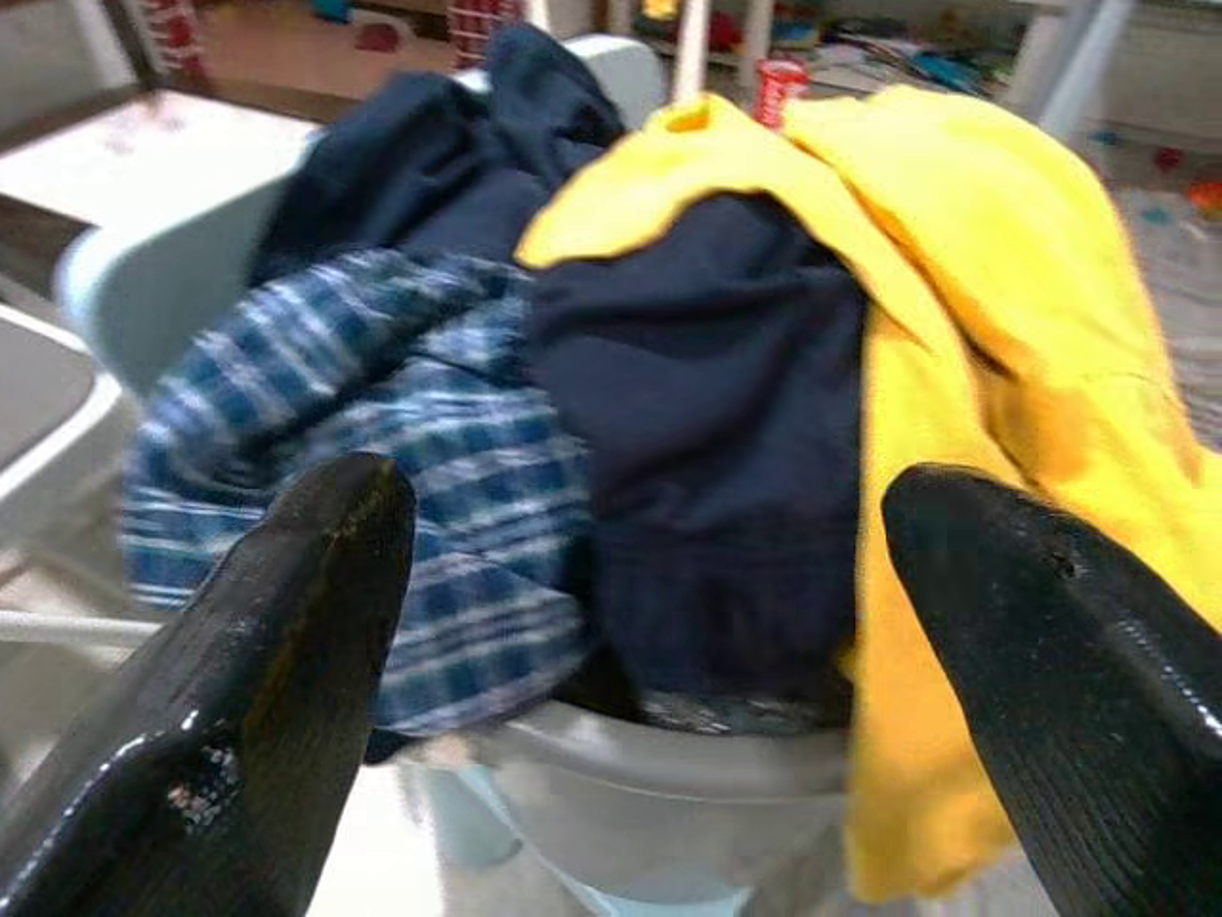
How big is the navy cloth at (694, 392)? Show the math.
Actual size: about 14.5 cm
Opposite edges: (683, 691), (702, 203)
Size in the image = sqrt((702 - 683)^2 + (691 - 203)^2) = 488 px
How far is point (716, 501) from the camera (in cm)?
20.2
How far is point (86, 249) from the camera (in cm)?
30.9
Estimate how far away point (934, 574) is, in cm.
9.4
